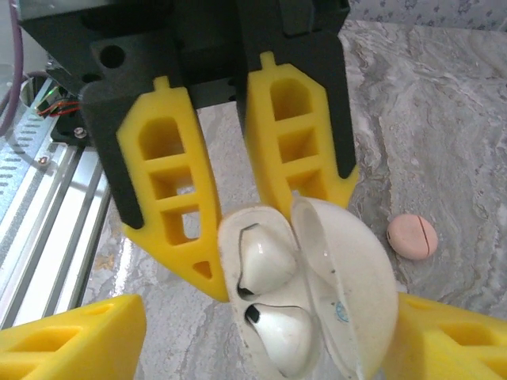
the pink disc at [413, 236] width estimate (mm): 51
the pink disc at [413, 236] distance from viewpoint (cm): 31.0
